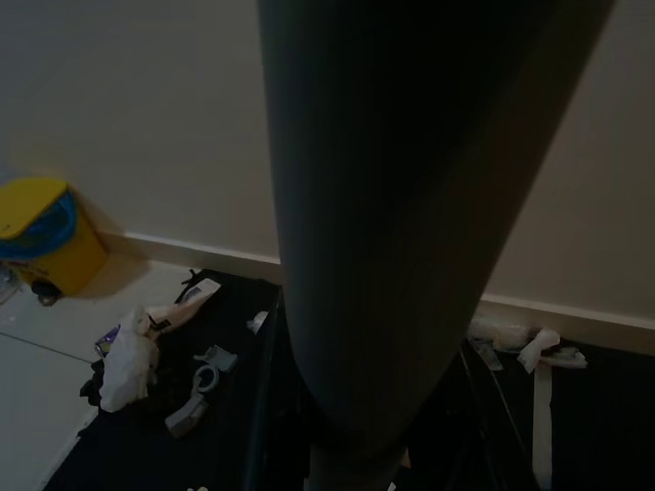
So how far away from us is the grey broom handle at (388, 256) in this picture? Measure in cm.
5.4

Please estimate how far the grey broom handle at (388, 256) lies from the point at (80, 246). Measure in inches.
43.3

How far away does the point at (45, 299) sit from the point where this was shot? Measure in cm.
97.6

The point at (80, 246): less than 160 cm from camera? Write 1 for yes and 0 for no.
1

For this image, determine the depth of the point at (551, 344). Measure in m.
0.706

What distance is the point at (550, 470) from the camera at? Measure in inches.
23.7

